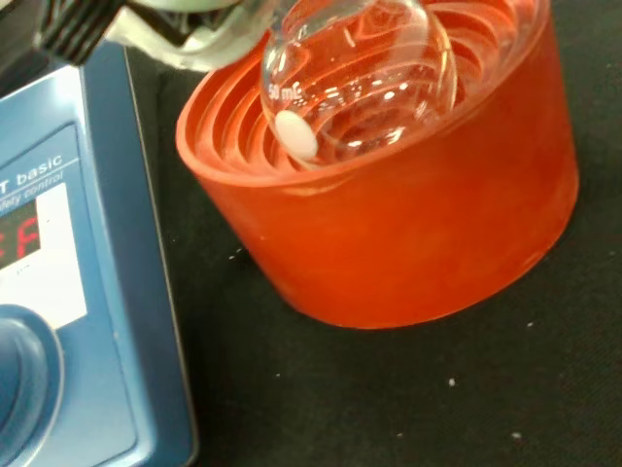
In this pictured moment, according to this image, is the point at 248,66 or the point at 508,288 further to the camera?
the point at 248,66

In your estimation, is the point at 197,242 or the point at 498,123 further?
the point at 197,242

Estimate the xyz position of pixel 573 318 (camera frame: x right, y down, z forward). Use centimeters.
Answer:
(5.5, 1.8, 12.6)

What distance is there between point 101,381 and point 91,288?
0.022m

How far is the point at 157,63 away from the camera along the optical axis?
13.35 inches

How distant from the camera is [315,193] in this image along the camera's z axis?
0.382 feet

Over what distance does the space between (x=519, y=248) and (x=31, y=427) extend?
0.358ft

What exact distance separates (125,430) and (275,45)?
9.3cm

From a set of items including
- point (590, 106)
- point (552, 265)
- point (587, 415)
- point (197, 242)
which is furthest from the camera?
point (197, 242)

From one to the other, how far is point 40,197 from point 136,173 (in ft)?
0.092

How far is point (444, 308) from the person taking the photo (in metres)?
0.138

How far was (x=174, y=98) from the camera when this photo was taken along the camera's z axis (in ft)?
0.969

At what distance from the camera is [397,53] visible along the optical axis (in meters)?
0.138

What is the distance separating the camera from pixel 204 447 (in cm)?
14.2

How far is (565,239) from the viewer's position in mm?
141

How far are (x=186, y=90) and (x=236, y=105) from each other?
5.42 inches

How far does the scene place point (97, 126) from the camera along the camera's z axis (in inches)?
6.41

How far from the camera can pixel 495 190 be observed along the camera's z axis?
12.3 centimetres

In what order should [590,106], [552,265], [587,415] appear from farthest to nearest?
[590,106]
[552,265]
[587,415]

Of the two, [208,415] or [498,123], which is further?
[208,415]

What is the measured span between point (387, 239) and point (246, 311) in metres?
0.060

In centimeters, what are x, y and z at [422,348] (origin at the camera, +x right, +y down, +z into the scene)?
(2.5, 2.6, 13.6)

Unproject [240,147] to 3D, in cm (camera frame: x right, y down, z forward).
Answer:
(-1.9, -2.3, 15.5)
